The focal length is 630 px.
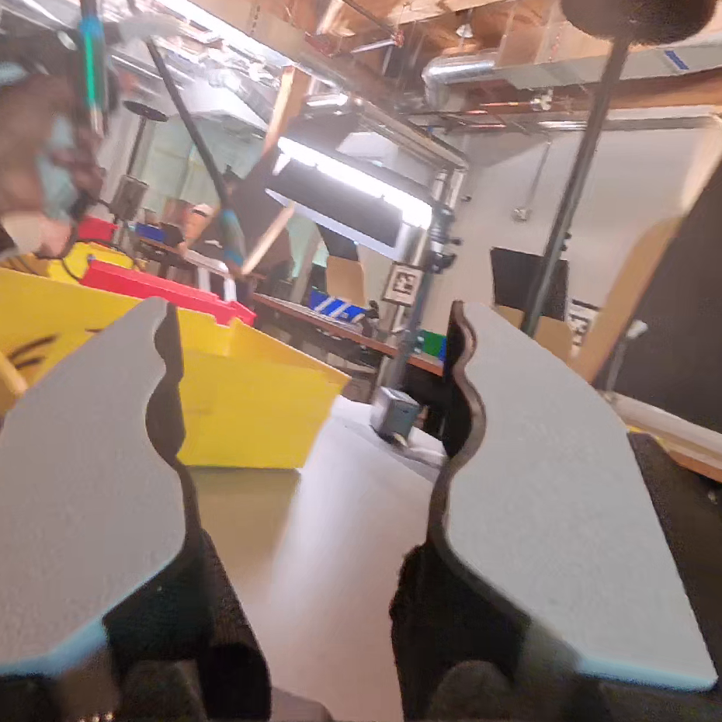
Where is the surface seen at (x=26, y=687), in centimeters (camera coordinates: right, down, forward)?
(-3.2, 3.1, 5.8)

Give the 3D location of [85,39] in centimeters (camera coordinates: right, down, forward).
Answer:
(-15.9, -18.3, 34.0)

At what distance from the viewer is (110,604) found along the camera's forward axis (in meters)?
0.065

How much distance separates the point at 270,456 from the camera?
57.4cm

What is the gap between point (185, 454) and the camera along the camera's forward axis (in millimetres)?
511

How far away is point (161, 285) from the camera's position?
42.19 inches

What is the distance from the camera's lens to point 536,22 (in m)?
4.280

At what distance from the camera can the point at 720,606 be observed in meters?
0.071

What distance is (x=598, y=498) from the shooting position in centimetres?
8.4

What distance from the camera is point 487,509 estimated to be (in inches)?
3.17

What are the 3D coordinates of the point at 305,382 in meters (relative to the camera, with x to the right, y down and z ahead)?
(-0.054, 0.019, 0.562)

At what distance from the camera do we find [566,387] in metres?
0.103
